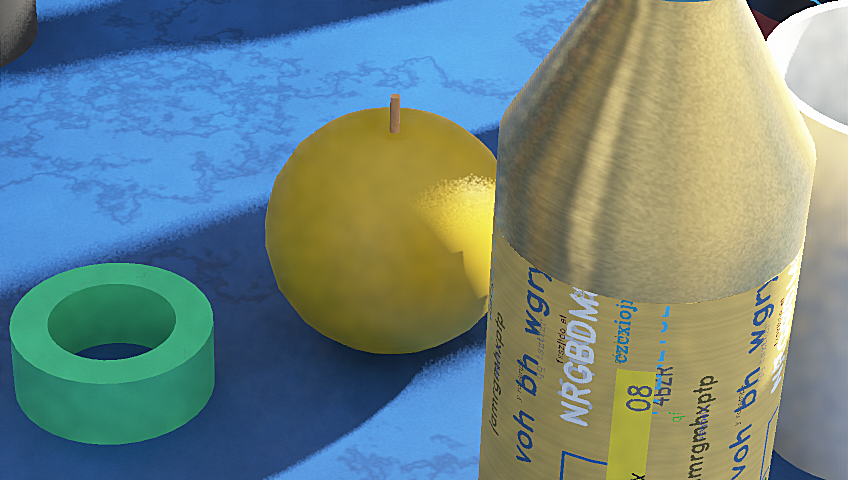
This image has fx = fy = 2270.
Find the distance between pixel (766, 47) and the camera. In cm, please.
44.1 centimeters
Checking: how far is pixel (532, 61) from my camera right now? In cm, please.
71.9 centimeters
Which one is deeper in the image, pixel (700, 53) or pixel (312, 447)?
Pixel (312, 447)
